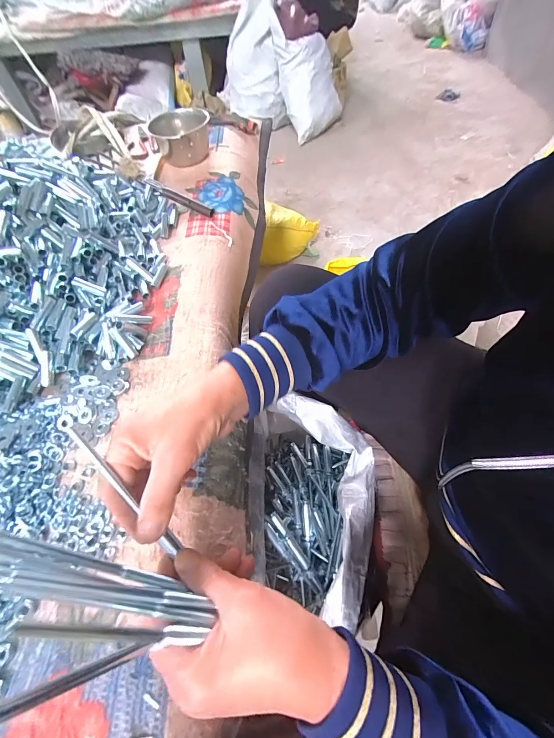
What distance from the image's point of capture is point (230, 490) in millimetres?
333

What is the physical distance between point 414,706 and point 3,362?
486mm

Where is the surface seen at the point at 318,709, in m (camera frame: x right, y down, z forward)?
(0.022, 0.186, 0.179)

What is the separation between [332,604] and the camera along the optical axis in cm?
32.6

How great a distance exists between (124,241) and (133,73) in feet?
6.759

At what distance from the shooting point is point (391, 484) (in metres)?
0.472

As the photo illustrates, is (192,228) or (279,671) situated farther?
(192,228)

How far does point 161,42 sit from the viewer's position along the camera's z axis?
1.753 m

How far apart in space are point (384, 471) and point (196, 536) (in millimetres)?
308

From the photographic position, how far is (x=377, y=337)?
323 millimetres

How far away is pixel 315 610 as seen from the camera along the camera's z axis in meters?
0.408

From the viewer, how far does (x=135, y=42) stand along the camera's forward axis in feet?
5.790

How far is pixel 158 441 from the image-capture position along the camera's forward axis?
0.743 feet

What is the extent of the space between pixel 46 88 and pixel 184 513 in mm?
2706

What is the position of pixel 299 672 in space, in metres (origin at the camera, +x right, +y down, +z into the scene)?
(0.012, 0.170, 0.183)

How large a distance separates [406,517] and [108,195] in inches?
25.94

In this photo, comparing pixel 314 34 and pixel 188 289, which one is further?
pixel 314 34

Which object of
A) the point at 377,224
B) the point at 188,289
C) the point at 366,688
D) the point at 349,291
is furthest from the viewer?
the point at 377,224

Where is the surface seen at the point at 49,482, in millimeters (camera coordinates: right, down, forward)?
(-224, 112, 322)

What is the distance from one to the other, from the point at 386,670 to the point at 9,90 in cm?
298.9

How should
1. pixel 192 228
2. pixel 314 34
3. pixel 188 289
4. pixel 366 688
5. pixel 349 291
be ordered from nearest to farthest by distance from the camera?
pixel 366 688 < pixel 349 291 < pixel 188 289 < pixel 192 228 < pixel 314 34

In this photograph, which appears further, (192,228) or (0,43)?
(0,43)

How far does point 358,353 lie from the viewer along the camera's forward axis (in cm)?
32.2
